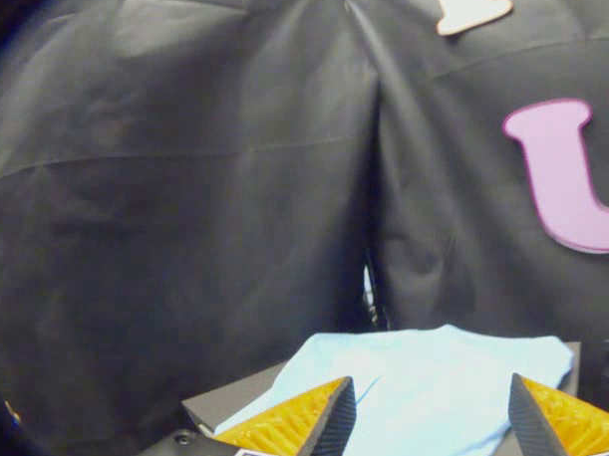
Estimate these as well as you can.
(1) Please tell me the depth of the spot at pixel (456, 99) as seen from the camera. Use cm.
Solution: 51.5
(2) What's the distance from my viewpoint to the spot at pixel (239, 278) (cm)?
Solution: 47.2
(3) Does the spot at pixel (559, 302) fall at a range of less than 30 centimetres from the camera?
Solution: no
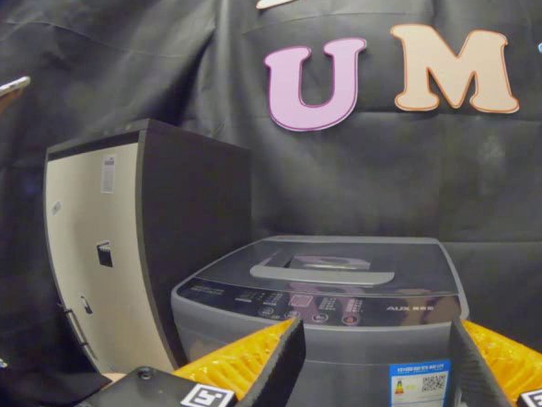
(4) Please tell me the depth of the spot at pixel (328, 4) as seen from the camera. Use cm.
Solution: 72.9
(5) What's the distance from my viewpoint to the spot at pixel (445, 282) (cm)?
Solution: 33.6
(6) Does the spot at pixel (355, 184) fall at a range of less than 100 centimetres from the camera?
Solution: yes
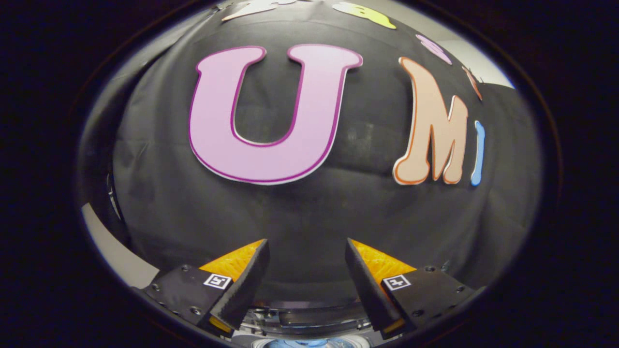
(7) Please tell me the depth of the spot at pixel (386, 181) as seen from the camera. Use cm.
Solution: 26.7
(8) What's the distance from my viewpoint to the spot at pixel (330, 108) (cm)?
Solution: 20.8
(9) Does the spot at pixel (401, 109) fall at a range of less than 8.9 centimetres from the camera?
Solution: no
